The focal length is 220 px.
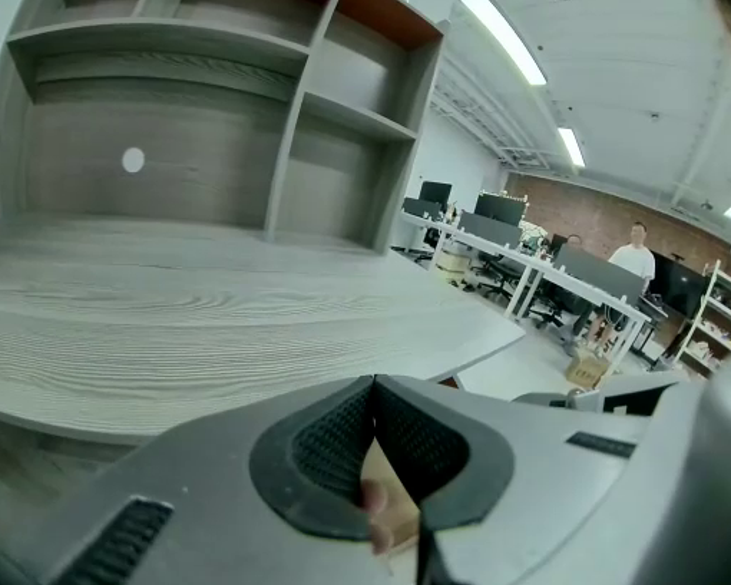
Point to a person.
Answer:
(632, 251)

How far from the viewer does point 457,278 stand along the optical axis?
2.934 metres

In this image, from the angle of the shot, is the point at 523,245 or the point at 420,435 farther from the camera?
the point at 523,245

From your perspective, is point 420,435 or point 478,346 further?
point 478,346

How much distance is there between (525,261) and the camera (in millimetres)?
1827

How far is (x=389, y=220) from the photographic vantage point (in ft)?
1.586

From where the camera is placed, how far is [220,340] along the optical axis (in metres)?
0.142

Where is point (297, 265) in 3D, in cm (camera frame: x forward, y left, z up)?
(30.6, 9.9, 3.8)

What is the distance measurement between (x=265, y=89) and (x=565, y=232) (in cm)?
541.5

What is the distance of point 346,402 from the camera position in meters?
0.088

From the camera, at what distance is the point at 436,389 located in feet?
0.307

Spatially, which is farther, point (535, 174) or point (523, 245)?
point (535, 174)

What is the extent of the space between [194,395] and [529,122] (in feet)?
14.576

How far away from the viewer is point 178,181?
320 millimetres

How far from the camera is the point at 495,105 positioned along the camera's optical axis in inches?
87.06

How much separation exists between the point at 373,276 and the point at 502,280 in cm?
318.4

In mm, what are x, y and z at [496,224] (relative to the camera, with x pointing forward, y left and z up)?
(2076, -1437, 723)

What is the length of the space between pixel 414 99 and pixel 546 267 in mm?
2022
